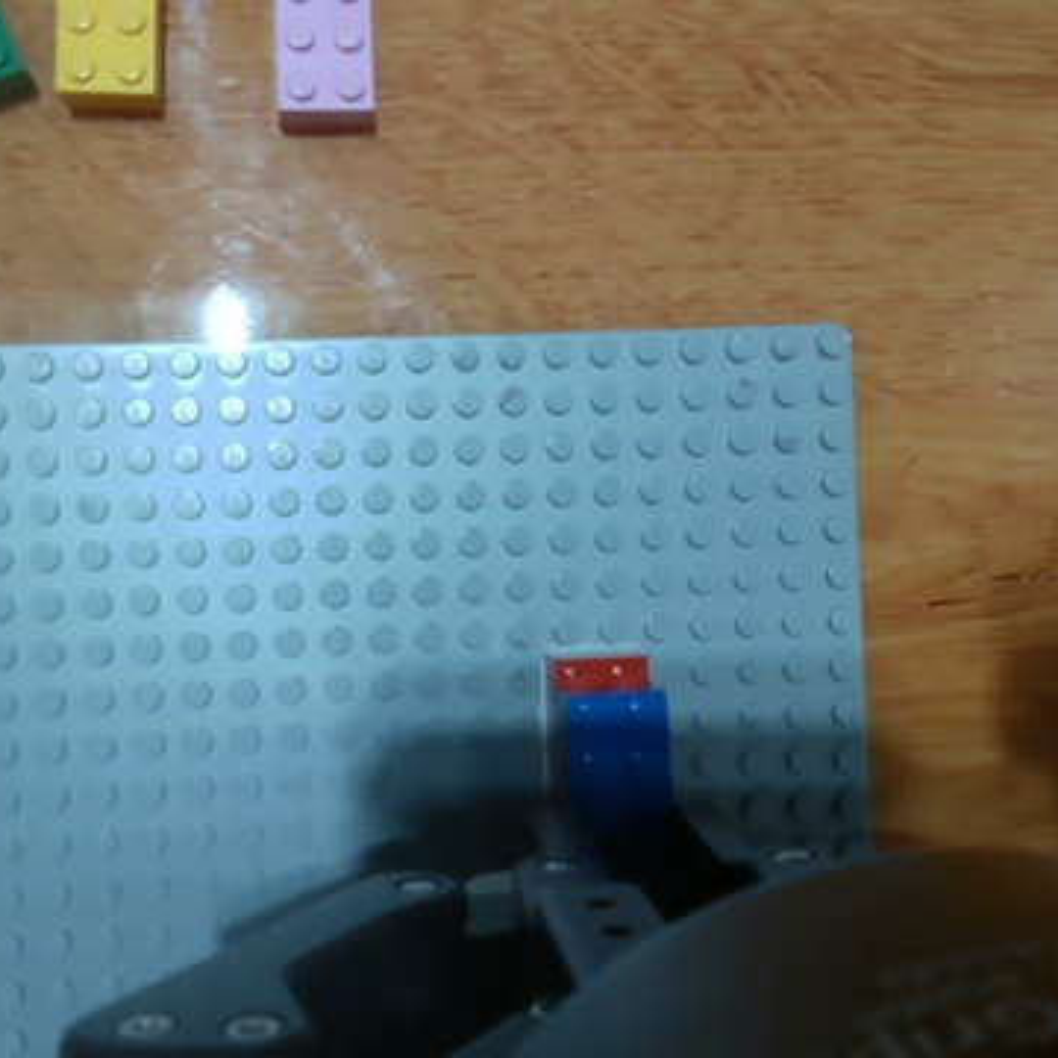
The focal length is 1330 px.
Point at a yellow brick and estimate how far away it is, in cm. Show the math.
Location: (110, 72)
Opposite edges: (60, 55), (163, 55)
Span in the image = 163 - 60 = 103 px
Real span ≈ 1.6 cm
Depth = focal length * real span / span in the image = 1330 * 1.6 / 103 = 20.7 cm
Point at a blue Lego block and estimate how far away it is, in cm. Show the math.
Location: (621, 783)
Opposite edges: (569, 764), (669, 757)
Span in the image = sqrt((669 - 569)^2 + (764 - 757)^2) = 100 px
Real span ≈ 1.4 cm
Depth = focal length * real span / span in the image = 1330 * 1.4 / 100 = 18.6 cm
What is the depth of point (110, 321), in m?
0.227
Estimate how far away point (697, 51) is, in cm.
23.4
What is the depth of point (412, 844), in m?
0.226
